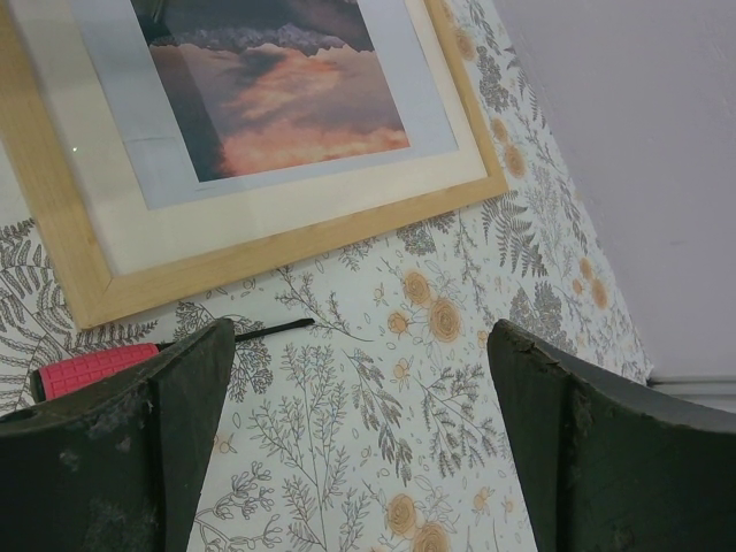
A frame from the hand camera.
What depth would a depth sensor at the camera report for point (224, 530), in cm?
about 26 cm
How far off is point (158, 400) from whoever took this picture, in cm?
about 10 cm
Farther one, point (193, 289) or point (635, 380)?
point (635, 380)
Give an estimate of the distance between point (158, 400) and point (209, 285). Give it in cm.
about 19 cm
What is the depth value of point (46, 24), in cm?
about 25 cm
